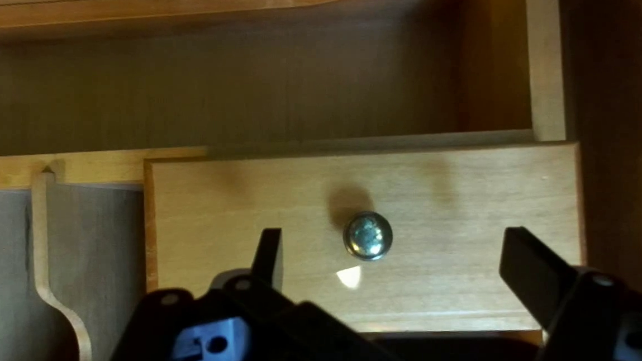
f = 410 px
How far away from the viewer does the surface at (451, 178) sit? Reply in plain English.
The surface at (451, 178) sits about 21 cm away.

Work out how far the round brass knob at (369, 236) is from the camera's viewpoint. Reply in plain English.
It's about 19 cm away.

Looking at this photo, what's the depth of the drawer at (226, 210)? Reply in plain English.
21 cm.

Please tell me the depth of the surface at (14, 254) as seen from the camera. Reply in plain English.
Around 28 cm.

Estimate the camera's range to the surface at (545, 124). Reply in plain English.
22 cm.

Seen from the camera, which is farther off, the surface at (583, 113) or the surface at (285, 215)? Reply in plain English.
The surface at (583, 113), it's more distant.

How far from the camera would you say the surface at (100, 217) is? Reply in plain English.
28 cm from the camera.

